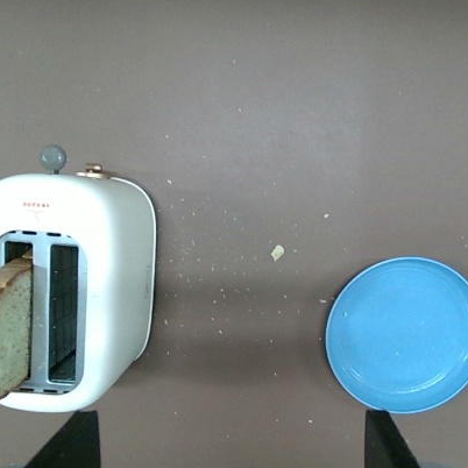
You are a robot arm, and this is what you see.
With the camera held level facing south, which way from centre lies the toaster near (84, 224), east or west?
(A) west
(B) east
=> (B) east
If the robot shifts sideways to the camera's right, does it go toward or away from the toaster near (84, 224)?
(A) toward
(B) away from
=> (B) away from
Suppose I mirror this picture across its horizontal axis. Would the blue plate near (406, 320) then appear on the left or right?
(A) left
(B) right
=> (B) right
